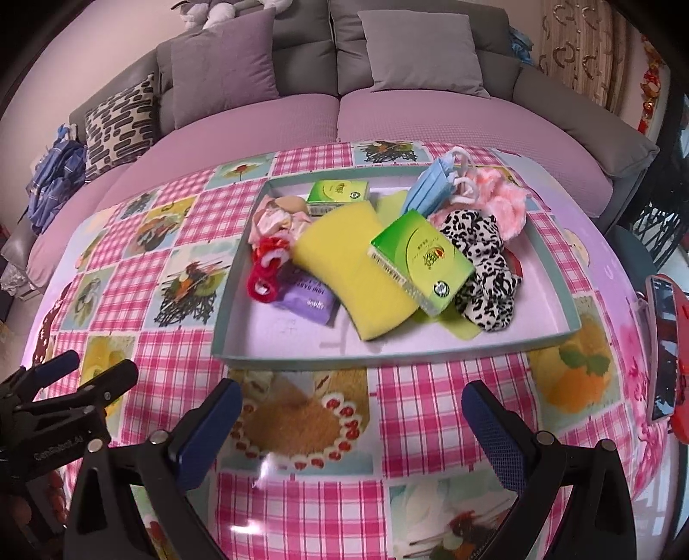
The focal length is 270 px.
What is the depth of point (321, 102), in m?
0.651
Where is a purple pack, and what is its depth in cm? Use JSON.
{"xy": [305, 296], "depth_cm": 21.1}
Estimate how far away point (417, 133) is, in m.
0.433
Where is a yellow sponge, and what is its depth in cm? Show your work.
Position in the image: (331, 250)
Endpoints: (324, 216), (383, 334)
Span in the image = √((383 − 324)² + (334 − 216)²) = 132 px
Actual span ≈ 9.9 cm
Distance from the camera = focal length × actual span / span in the image = 270 × 9.9 / 132 = 20.2 cm
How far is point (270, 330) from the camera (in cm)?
21.4
